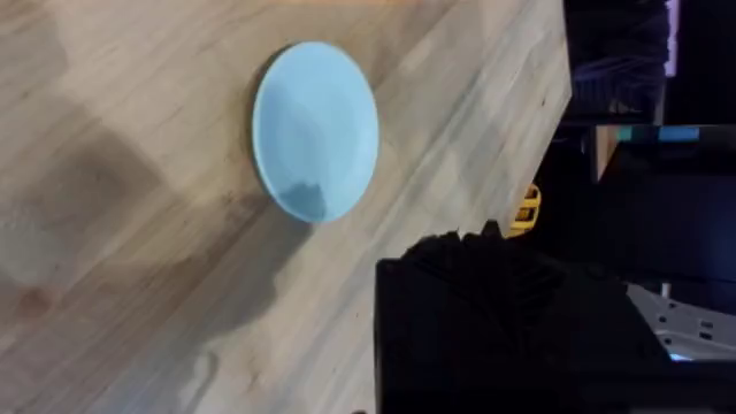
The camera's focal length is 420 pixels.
Tell me the distance from the viewpoint to pixel (263, 244). Answer in centimeters. Format: JSON
Answer:
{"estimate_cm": 25.6}
Distance from camera: which is greater, pixel (688, 244) or pixel (421, 17)? Format: JSON
Answer:
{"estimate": "pixel (688, 244)"}
Estimate how far from the lens pixel (223, 114) is. Answer in centimeters. Format: JSON
Answer:
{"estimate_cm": 22.7}
Guess how far pixel (595, 97) is from the lens. Answer in centimeters. Format: JSON
Answer:
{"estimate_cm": 143.9}
If you stretched a string from pixel (270, 368) straight to pixel (421, 17), how long would it be (centimeters)? Format: JSON
Answer:
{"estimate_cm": 30.7}
distance pixel (688, 244) and pixel (158, 82)
Answer in centimeters. Format: JSON
Answer:
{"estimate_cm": 245.9}
Which of pixel (158, 82) or pixel (270, 368) is the shorter distance from the camera? Format: JSON
Answer:
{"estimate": "pixel (158, 82)"}
